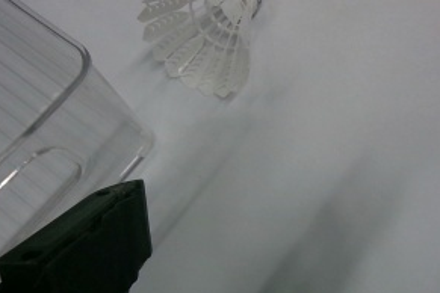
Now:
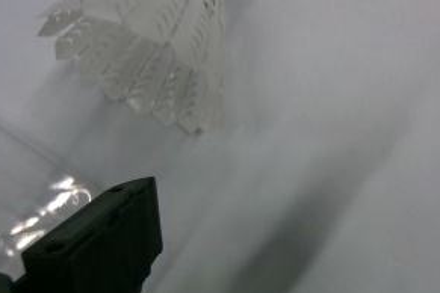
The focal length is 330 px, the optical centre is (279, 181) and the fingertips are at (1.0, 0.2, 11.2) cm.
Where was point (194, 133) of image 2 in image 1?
[226, 97]
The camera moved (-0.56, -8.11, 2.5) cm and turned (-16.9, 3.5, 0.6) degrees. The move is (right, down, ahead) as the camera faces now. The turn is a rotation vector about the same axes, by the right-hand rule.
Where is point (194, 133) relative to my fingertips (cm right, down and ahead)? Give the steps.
In image 1: (226, 97)
Lens distortion: small
With the camera's turn undone = (226, 97) rotated by (16.9, -3.5, -0.6) degrees = (195, -20)
Parallax in y = -20 - 133 = -153 px
Pixels from centre = -20 - 181 = -201 px
Depth = (focal length * move down - pixels from centre * move ahead) / parallax = (330 * (-8.11) - (-201) * 2.5) / (-153) = (-2676.3 - (-502.5)) / (-153) = -2173.8 / (-153) = 14.2 cm
Right of the camera = (x - centre x) * depth / focal length = (194 - 279) * 14.2 / 330 = -3.7 cm
Down from the camera = (y - centre y) * depth / focal length = (133 - 181) * 14.2 / 330 = -2.1 cm
Offset = (right, down, depth) - fingertips = (-3.7, -2.1, 14.2) - (1.0, 0.2, 11.2) = (-4.7, -2.3, 3.0) cm
Would closing now pinch that exact spot? no
